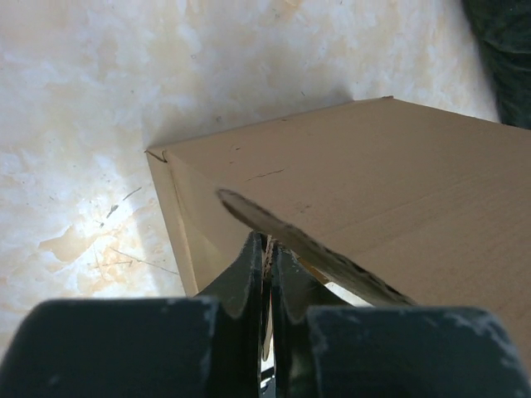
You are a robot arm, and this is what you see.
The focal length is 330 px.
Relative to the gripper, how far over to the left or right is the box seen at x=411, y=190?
right 3 inches
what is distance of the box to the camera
7 inches
